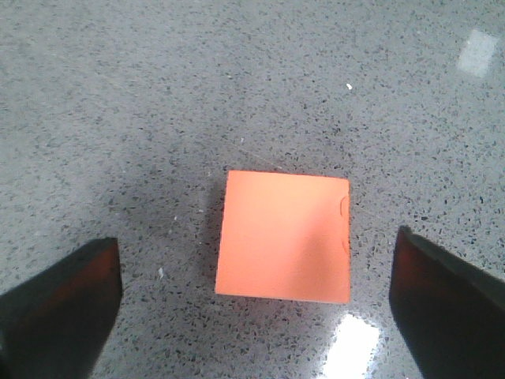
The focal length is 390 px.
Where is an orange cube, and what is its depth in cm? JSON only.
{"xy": [285, 248], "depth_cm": 18.2}
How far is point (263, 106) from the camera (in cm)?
27.3
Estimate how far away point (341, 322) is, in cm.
22.8
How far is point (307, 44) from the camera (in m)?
0.29
